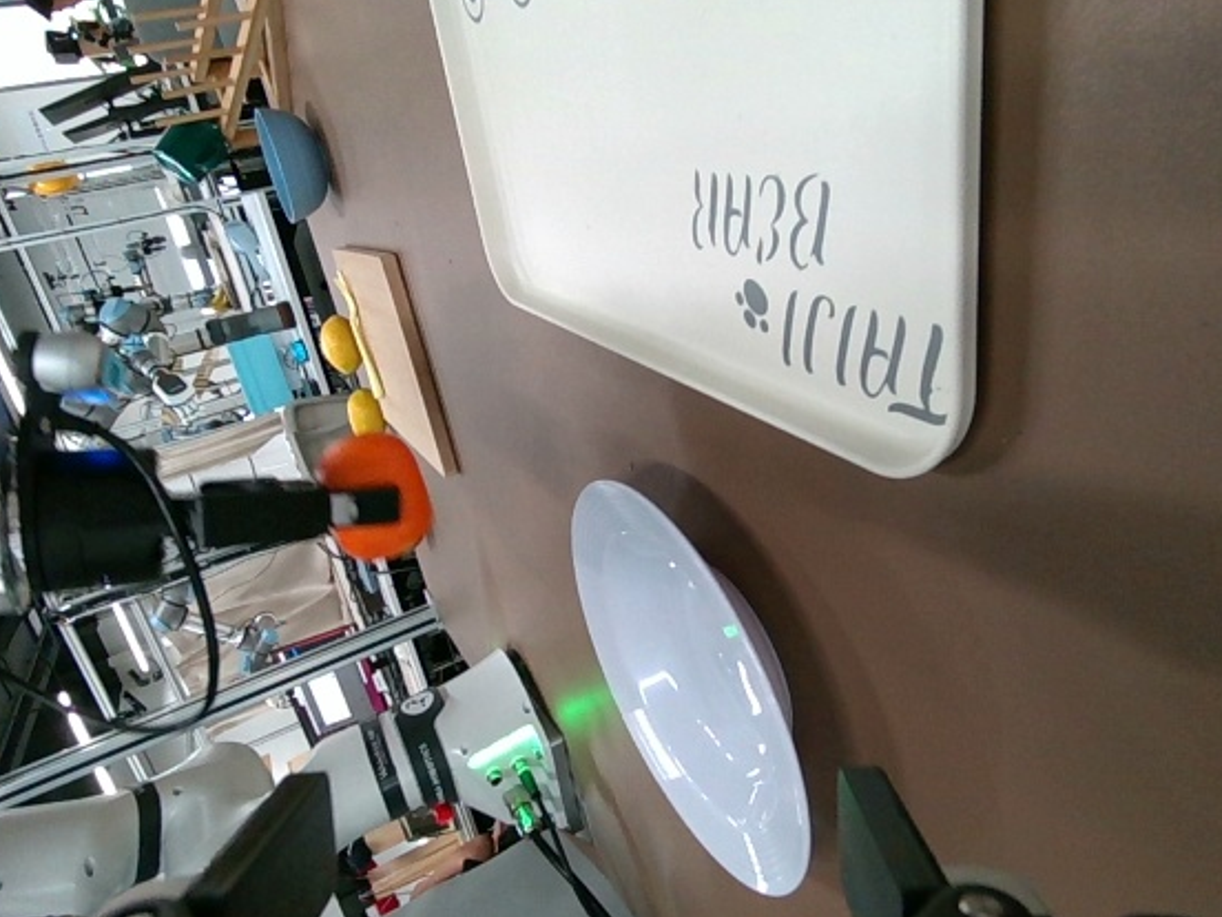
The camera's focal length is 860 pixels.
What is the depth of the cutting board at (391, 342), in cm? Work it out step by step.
Real size ≈ 25.0 cm
Edges: (363, 248), (428, 462)
Apparent size = sqrt((428 - 363)^2 + (462 - 248)^2) = 224 px
Distance from the camera = focal length * real size / apparent size = 860 * 25.0 / 224 = 96.0 cm
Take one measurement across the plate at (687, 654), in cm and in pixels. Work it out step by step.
Real size ≈ 20.6 cm
Edges: (606, 482), (792, 891)
Apparent size = sqrt((792 - 606)^2 + (891 - 482)^2) = 449 px
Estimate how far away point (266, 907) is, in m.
0.12
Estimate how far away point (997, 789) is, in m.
0.28
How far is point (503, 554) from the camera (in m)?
0.86
